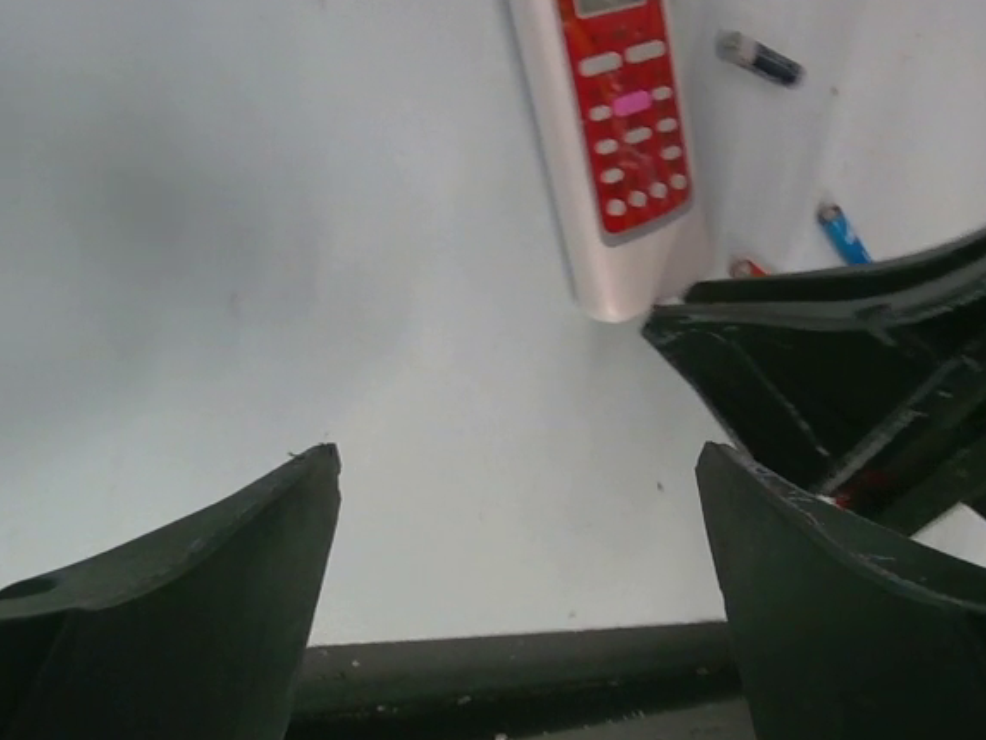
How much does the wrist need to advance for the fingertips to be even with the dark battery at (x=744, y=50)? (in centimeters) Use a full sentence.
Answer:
Moving straight along its axis, the tool tip reaches the level of the dark battery at (x=744, y=50) after 16.4 centimeters.
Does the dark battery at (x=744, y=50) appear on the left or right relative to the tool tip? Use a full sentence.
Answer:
Relative to my fingers, the dark battery at (x=744, y=50) is on my right.
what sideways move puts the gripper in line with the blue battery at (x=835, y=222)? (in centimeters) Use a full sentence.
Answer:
The lateral offset of the blue battery at (x=835, y=222) from the gripper fingertips is 14.1 centimeters right.
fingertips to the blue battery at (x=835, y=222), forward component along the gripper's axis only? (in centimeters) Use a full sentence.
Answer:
The approach depth from the fingertips to the blue battery at (x=835, y=222) is about 15.8 centimeters.
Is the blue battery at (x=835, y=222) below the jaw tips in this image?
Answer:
No.
